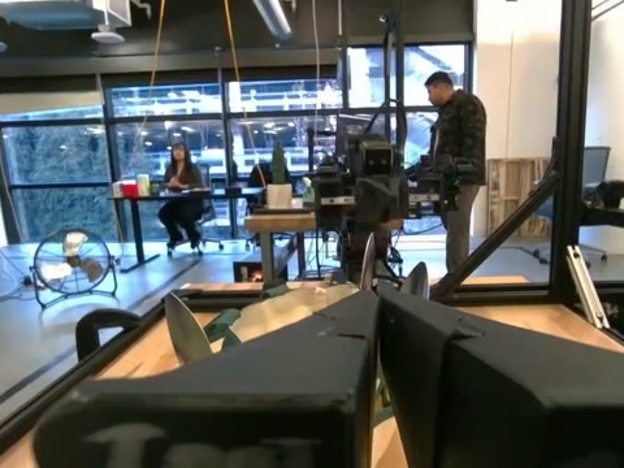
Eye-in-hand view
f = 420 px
**Question:** Taking depth into account, what's the distance between the point near (181, 176) and the surface at (198, 154)? Use a full sentence.
**Answer:** The straight-line distance between the point near (181, 176) and the surface at (198, 154) is 0.65 metres.

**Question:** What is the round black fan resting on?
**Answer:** The fan is resting on the grey floor.

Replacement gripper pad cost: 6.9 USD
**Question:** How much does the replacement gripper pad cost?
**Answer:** The replacement gripper pad costs 6.9 USD.

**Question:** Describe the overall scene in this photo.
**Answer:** The view looks past dark gripper jaws over a wooden work surface into a bright indoor workspace with large windows. Robotic equipment, tables and people can be seen in the background. Cables hang from the ceiling above the grey floor.

**Question:** Can you tell if the surface at (20, 346) is closer to the camera than the surface at (65, 81)? (yes/no)
**Answer:** Yes

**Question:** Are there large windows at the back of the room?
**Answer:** Yes, there are large windows along the back of the room.

